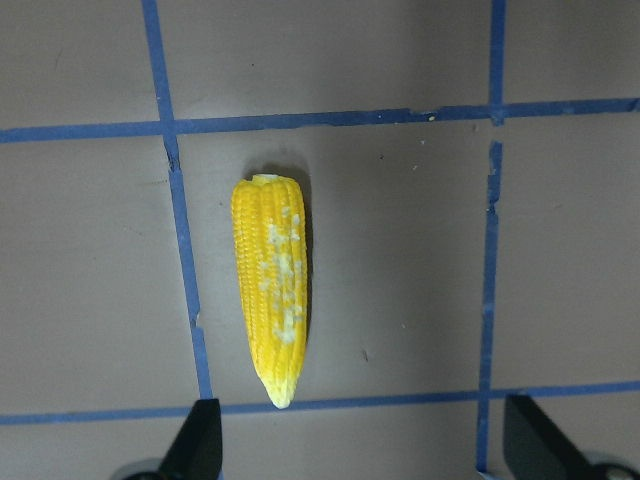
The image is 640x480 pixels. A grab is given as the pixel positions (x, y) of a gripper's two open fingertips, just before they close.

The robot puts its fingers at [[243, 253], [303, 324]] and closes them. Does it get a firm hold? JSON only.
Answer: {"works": false, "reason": "too_narrow"}

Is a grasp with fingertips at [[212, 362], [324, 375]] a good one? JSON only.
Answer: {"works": false, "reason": "off_balance"}

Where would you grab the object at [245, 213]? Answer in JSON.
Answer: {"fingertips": [[225, 290], [322, 288]]}

